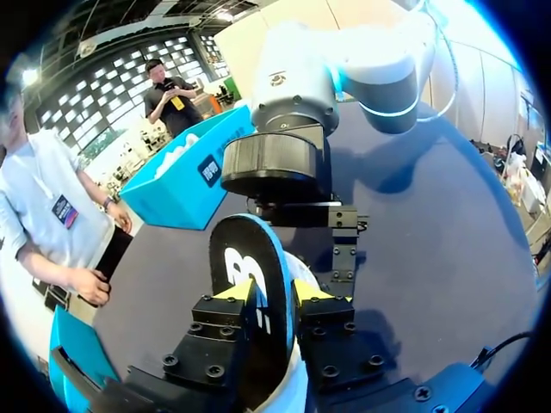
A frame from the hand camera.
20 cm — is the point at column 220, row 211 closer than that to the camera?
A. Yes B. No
B
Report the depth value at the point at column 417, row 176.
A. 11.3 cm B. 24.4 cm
B
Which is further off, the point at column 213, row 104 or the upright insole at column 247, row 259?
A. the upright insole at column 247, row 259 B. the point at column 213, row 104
B
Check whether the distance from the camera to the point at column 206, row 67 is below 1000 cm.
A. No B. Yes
B
